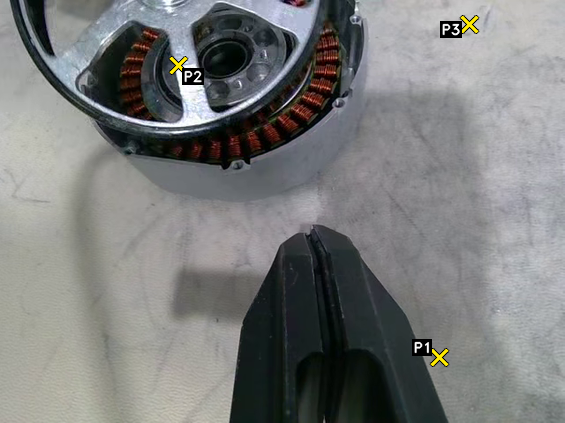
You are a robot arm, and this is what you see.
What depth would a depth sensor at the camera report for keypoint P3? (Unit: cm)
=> 14.8 cm
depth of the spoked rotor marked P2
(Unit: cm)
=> 10.4 cm
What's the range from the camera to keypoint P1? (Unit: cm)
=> 10.7 cm
